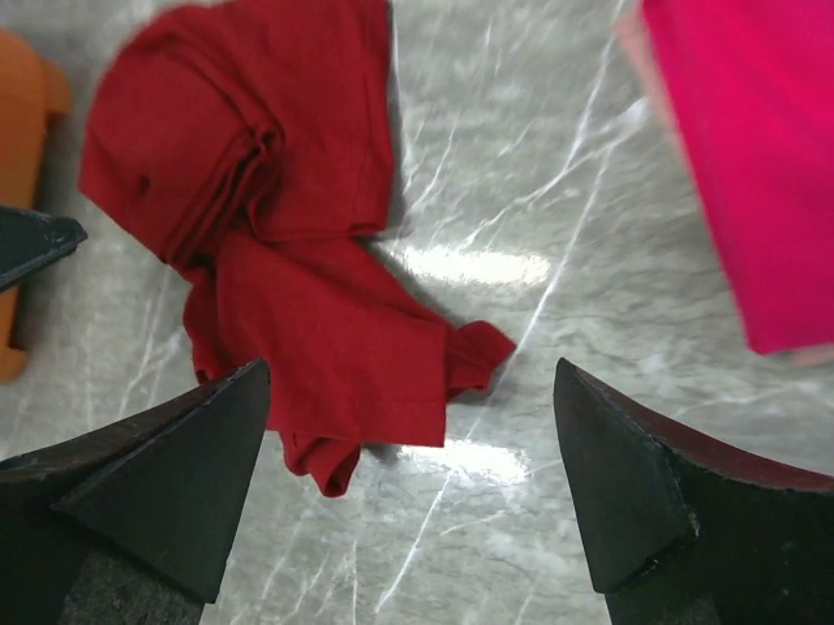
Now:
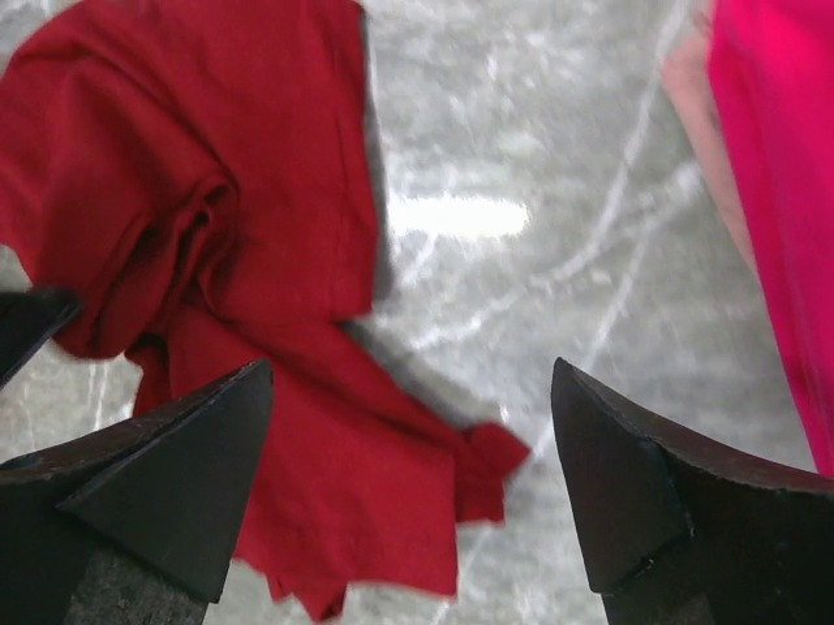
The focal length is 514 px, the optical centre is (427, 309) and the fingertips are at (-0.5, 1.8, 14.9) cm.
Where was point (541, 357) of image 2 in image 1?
[524, 262]
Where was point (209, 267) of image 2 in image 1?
[255, 198]
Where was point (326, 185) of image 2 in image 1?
[354, 129]
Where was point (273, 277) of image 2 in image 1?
[307, 206]
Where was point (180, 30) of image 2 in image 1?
[249, 20]
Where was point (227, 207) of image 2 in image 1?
[274, 147]
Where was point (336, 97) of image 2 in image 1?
[366, 62]
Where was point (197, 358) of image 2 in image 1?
[240, 271]
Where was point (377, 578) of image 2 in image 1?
[379, 436]
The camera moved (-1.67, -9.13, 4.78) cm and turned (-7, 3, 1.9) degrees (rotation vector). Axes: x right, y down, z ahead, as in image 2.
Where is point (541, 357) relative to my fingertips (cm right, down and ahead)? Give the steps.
Same point in image 1: (524, 262)
Lens distortion: small
Without the rotation = (524, 262) rotated by (7, -3, -1.9) degrees = (495, 196)
Disparity in y = 196 - 357 = -161 px
Pixels from centre = 196 - 309 = -113 px
Depth = (focal length * move down - pixels from centre * move ahead) / disparity = (514 * (-9.13) - (-113) * 4.78) / (-161) = (-4692.82 - (-540.14)) / (-161) = -4152.68 / (-161) = 25.8 cm
Right of the camera = (x - centre x) * depth / focal length = (541 - 427) * 25.8 / 514 = 5.7 cm
Down from the camera = (y - centre y) * depth / focal length = (357 - 309) * 25.8 / 514 = 2.4 cm
Offset = (right, down, depth) - fingertips = (5.7, 2.4, 25.8) - (-0.5, 1.8, 14.9) = (6.2, 0.6, 10.9) cm
Between the fingers? no
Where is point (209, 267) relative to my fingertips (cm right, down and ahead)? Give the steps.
Same point in image 1: (255, 198)
Lens distortion: small
Without the rotation = (255, 198) rotated by (7, -3, -1.9) degrees = (213, 134)
Disparity in y = 134 - 267 = -133 px
Pixels from centre = 134 - 309 = -175 px
Depth = (focal length * move down - pixels from centre * move ahead) / disparity = (514 * (-9.13) - (-175) * 4.78) / (-133) = (-4692.82 - (-836.5)) / (-133) = -3856.32 / (-133) = 29.0 cm
Right of the camera = (x - centre x) * depth / focal length = (209 - 427) * 29.0 / 514 = -12.3 cm
Down from the camera = (y - centre y) * depth / focal length = (267 - 309) * 29.0 / 514 = -2.4 cm
Offset = (right, down, depth) - fingertips = (-12.3, -2.4, 29.0) - (-0.5, 1.8, 14.9) = (-11.8, -4.2, 14.1) cm
Between the fingers? no
